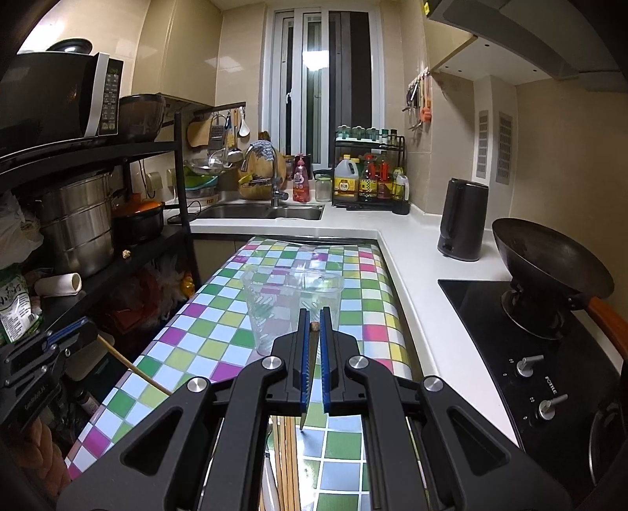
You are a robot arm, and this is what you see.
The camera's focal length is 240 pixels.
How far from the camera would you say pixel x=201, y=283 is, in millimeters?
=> It's 1109 millimeters away.
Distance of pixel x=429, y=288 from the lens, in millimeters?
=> About 514 millimeters from the camera.
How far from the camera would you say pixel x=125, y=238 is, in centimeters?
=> It's roughly 70.3 centimeters from the lens.
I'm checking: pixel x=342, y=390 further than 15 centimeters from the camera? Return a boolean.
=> false
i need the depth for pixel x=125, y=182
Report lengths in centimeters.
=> Depth: 86.7 centimeters.
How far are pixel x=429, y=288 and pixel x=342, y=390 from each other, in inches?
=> Looks like 20.3 inches.
